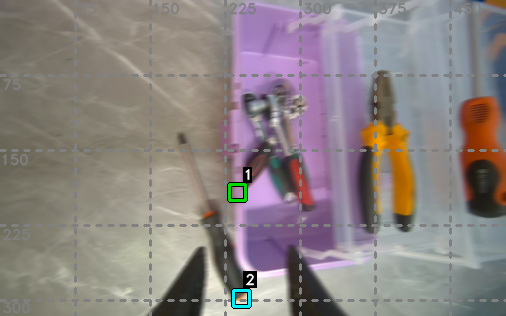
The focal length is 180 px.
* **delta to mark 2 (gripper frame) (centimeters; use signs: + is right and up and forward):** (-0.5, -14.0, +5.2)
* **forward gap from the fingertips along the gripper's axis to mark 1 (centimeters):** 7.7
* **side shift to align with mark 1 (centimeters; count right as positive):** -0.7
